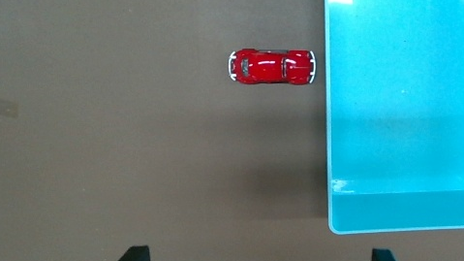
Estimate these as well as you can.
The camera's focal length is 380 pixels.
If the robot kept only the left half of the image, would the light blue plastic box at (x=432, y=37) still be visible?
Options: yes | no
no

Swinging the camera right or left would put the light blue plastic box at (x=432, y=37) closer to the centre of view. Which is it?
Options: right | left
right

